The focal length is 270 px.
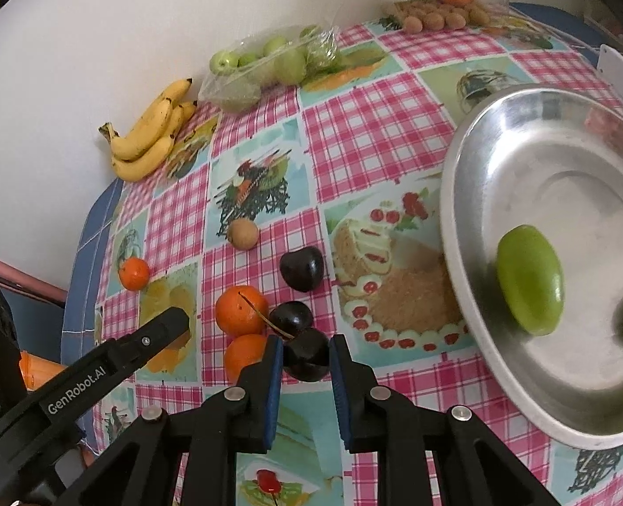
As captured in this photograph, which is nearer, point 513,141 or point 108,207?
point 513,141

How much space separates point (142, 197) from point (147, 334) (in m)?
0.330

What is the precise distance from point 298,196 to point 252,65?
6.93 inches

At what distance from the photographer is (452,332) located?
128mm

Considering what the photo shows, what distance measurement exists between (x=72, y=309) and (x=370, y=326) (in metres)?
0.633

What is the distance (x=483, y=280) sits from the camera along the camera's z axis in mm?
120

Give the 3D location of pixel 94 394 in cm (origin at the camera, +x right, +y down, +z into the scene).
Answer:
(-8.2, 5.2, 6.7)

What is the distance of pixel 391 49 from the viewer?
0.238m

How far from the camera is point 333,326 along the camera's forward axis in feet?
0.529

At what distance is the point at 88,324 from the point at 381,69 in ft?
1.863

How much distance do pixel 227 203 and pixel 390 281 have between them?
0.173m

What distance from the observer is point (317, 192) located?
0.204m

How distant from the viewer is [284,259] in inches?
6.60

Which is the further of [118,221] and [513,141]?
[118,221]

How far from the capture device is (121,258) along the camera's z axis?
33.5 centimetres

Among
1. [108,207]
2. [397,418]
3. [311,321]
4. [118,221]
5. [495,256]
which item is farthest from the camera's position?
[108,207]

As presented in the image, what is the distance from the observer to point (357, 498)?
0.108 meters

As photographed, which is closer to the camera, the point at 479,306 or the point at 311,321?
the point at 479,306

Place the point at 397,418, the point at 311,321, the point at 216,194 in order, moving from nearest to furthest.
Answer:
the point at 397,418 → the point at 311,321 → the point at 216,194

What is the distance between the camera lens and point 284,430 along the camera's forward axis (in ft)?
0.479

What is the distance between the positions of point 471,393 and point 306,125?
9.85 inches

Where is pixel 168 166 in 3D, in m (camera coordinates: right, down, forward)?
(-0.218, -0.136, 0.359)

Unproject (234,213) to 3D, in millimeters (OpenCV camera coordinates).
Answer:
(-71, -37, 240)
